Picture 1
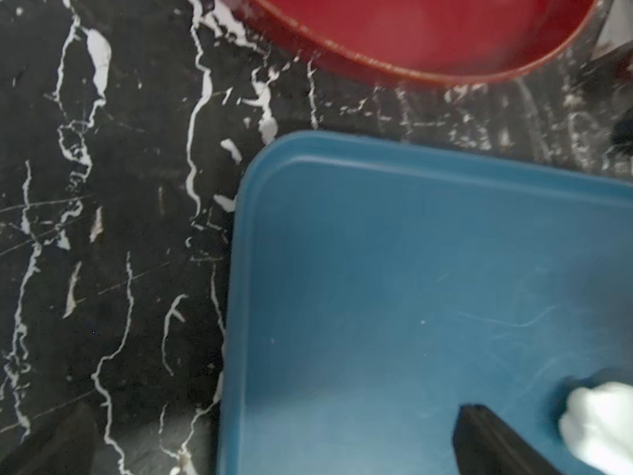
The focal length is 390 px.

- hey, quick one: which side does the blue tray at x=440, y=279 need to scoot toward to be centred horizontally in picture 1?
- left
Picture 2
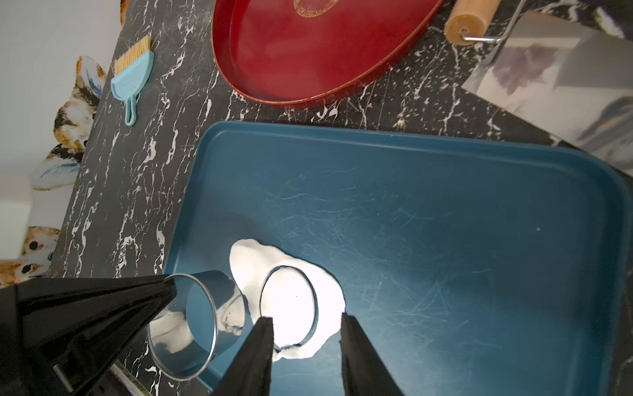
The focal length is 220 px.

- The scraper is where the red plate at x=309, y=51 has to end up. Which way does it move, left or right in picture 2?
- right
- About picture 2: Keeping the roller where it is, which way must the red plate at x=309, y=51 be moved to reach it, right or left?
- right
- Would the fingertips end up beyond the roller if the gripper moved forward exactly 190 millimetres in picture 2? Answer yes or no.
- yes
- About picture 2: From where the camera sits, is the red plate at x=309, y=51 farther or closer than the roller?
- farther
